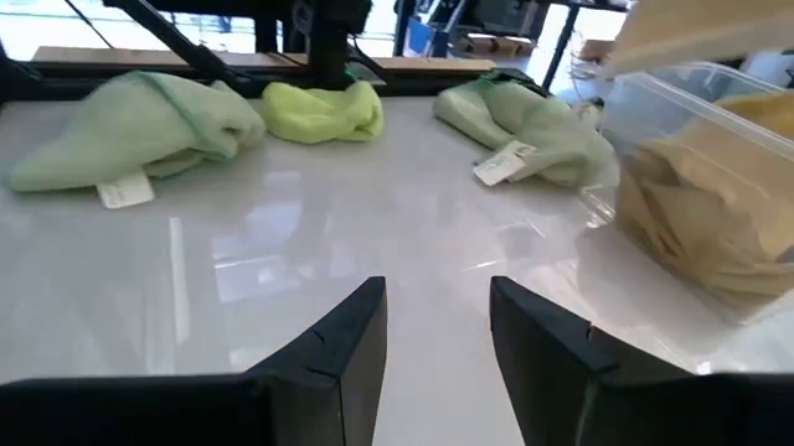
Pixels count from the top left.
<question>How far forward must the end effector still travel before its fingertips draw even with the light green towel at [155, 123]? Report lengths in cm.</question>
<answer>Approx. 23.7cm.</answer>
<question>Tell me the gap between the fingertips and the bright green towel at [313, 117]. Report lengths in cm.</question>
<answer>The gap is 36.8cm.</answer>
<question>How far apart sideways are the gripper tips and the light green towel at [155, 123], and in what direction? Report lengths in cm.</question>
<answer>Just about 21.2cm left.</answer>
